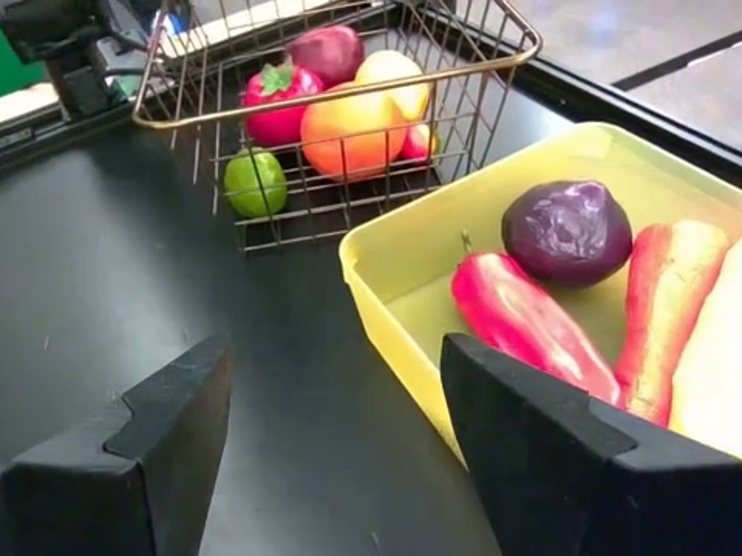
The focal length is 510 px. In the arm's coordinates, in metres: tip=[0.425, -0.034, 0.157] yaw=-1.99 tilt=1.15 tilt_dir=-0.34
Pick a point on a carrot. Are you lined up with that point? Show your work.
Carrot: at (668, 301)
Spot straight below the gripper: below the image
Offset right in the image ≈ 0.148 m
Offset up in the image ≈ 0.099 m
Image right, in the arm's axes = (cos(yaw), sin(yaw)) = (cos(-1.99), sin(-1.99)) = (-0.407, -0.913)
Image up, in the arm's axes = (-sin(yaw), cos(yaw)) = (0.913, -0.407)
Move = offset right × image right + offset up × image up = 0.148 × (-0.407, -0.913) + 0.099 × (0.913, -0.407) = (0.030, -0.175) m
Goal = tip + move = (0.425, -0.034) + (0.030, -0.175) = (0.455, -0.209) m
Length of the move = √(0.030² + (-0.175)²) = 0.178 m
Lined up (within 0.02 m)? 0.178 ≥ 0.02, so no
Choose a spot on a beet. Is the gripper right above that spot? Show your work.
Beet: at (569, 229)
Spot straight below the gripper: below the image
Offset right in the image ≈ 0.113 m
Offset up in the image ≈ 0.140 m
Image right, in the arm's axes = (cos(yaw), sin(yaw)) = (cos(-1.99), sin(-1.99)) = (-0.407, -0.913)
Image up, in the arm's axes = (-sin(yaw), cos(yaw)) = (0.913, -0.407)
Move = offset right × image right + offset up × image up = 0.113 × (-0.407, -0.913) + 0.140 × (0.913, -0.407) = (0.082, -0.160) m
Goal = tip + move = (0.425, -0.034) + (0.082, -0.160) = (0.507, -0.194) m
Length of the move = √(0.082² + (-0.160)²) = 0.180 m
Lined up (within 0.02 m)? 0.180 ≥ 0.02, so no
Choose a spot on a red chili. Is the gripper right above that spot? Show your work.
Red chili: at (529, 322)
Spot straight below the gripper: below the image
Offset right in the image ≈ 0.082 m
Offset up in the image ≈ 0.098 m
Image right, in the arm's axes = (cos(yaw), sin(yaw)) = (cos(-1.99), sin(-1.99)) = (-0.407, -0.913)
Image up, in the arm's axes = (-sin(yaw), cos(yaw)) = (0.913, -0.407)
Move = offset right × image right + offset up × image up = 0.082 × (-0.407, -0.913) + 0.098 × (0.913, -0.407) = (0.056, -0.115) m
Goal = tip + move = (0.425, -0.034) + (0.056, -0.115) = (0.481, -0.149) m
Length of the move = √(0.056² + (-0.115)²) = 0.128 m
Lined up (within 0.02 m)? 0.128 ≥ 0.02, so no
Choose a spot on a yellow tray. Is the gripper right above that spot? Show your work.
Yellow tray: at (467, 195)
Spot straight below the gripper: below the image
Offset right in the image ≈ 0.067 m
Offset up in the image ≈ 0.172 m
Image right, in the arm's axes = (cos(yaw), sin(yaw)) = (cos(-1.99), sin(-1.99)) = (-0.407, -0.913)
Image up, in the arm's axes = (-sin(yaw), cos(yaw)) = (0.913, -0.407)
Move = offset right × image right + offset up × image up = 0.067 × (-0.407, -0.913) + 0.172 × (0.913, -0.407) = (0.130, -0.131) m
Goal = tip + move = (0.425, -0.034) + (0.130, -0.131) = (0.555, -0.165) m
Length of the move = √(0.130² + (-0.131)²) = 0.185 m
Lined up (within 0.02 m)? 0.185 ≥ 0.02, so no
